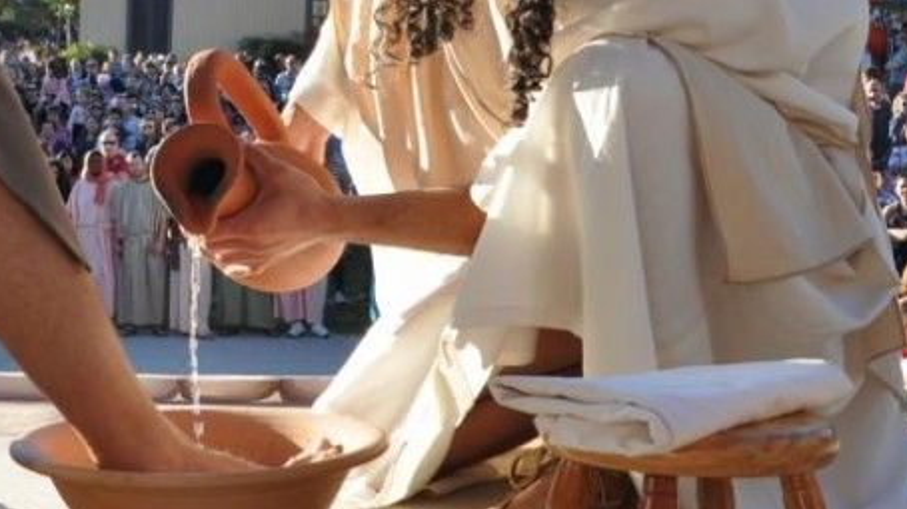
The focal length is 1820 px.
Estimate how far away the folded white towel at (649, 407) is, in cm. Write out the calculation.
Endpoints: (497, 402), (852, 382)
Real size ~ 36.3 cm
Apparent size = sqrt((852 - 497)**2 + (402 - 382)**2) = 356 px
Depth = focal length * real size / apparent size = 1820 * 36.3 / 356 = 185.6 cm
